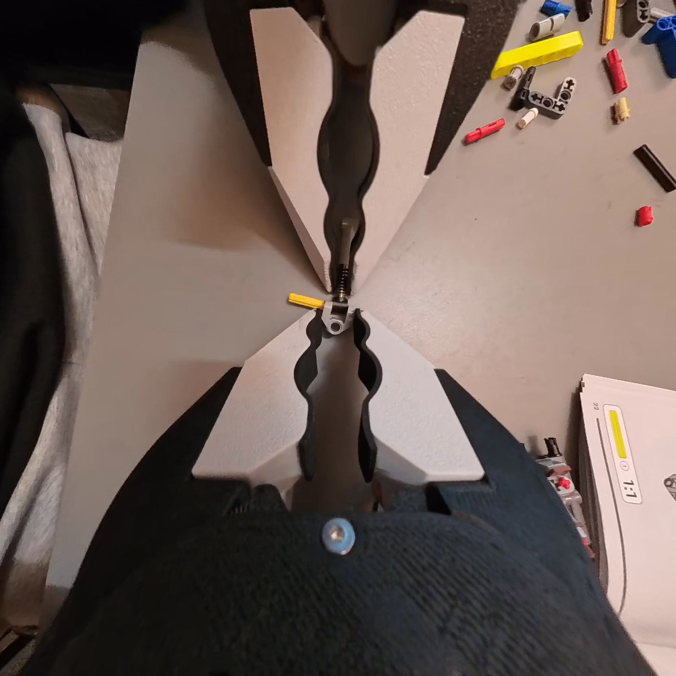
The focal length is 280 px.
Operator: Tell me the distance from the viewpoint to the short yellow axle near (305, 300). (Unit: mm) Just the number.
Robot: 151
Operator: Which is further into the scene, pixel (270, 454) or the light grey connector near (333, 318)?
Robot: light grey connector near (333, 318)
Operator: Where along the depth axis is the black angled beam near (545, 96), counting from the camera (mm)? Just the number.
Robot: 163
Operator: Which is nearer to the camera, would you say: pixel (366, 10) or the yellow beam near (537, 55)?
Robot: pixel (366, 10)
